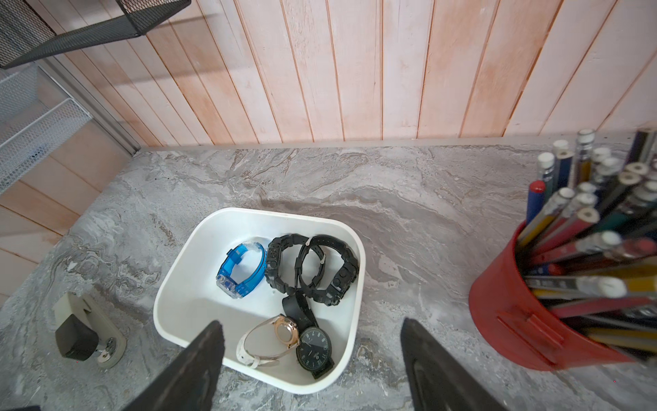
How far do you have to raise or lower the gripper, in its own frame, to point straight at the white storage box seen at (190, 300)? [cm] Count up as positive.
-15.9
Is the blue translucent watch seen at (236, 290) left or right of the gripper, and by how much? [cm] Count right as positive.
-10.6
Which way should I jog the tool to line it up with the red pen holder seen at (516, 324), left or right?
right
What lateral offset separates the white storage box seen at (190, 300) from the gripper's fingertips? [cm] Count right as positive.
-16.9
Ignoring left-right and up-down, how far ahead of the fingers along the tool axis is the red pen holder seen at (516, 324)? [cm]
6.0
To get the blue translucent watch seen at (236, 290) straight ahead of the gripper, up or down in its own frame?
down
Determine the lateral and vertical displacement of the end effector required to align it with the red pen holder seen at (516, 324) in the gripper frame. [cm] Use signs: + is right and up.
[15.8, -7.2]
